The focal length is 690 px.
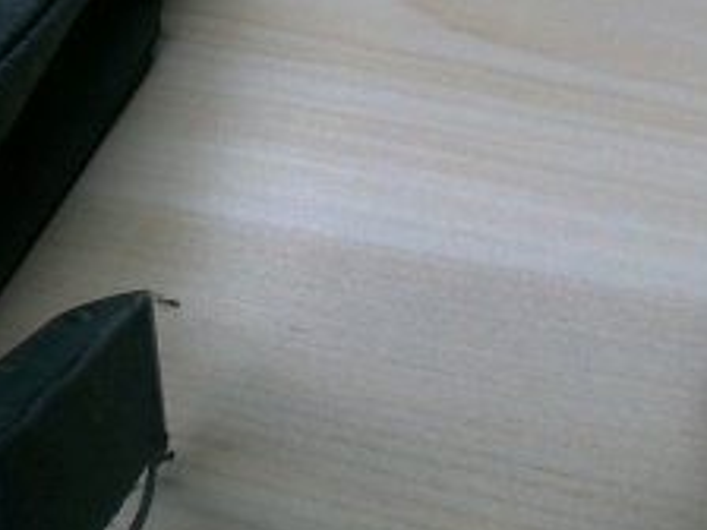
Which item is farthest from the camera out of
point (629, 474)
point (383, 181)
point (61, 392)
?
point (383, 181)

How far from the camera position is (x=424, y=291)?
0.124m

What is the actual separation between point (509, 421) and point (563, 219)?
4.0 centimetres

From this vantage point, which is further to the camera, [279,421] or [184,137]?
[184,137]

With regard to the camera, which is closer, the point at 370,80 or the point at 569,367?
the point at 569,367

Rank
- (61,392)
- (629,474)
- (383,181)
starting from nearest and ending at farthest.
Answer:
(61,392) → (629,474) → (383,181)

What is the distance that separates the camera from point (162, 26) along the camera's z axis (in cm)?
16.8

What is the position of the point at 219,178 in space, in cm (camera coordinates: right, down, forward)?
(-2.7, -1.8, 14.2)

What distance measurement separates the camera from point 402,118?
0.144m

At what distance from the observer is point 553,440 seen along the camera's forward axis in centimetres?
10.8

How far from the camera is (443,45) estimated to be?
5.98 inches

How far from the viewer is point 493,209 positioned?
130 millimetres

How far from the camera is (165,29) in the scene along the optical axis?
16.7 cm

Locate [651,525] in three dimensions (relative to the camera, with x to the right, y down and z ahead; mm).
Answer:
(45, 40, 100)

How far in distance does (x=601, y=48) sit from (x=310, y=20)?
66 mm

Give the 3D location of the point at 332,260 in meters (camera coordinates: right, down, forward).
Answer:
(-0.003, -0.001, 0.130)

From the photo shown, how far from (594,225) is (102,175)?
0.100 metres

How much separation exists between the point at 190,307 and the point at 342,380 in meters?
0.032

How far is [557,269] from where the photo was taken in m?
0.122

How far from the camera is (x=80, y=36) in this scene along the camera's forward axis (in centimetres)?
16.3

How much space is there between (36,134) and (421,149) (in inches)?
3.25

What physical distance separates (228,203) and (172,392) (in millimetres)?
39

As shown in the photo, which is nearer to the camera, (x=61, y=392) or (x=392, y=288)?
(x=61, y=392)
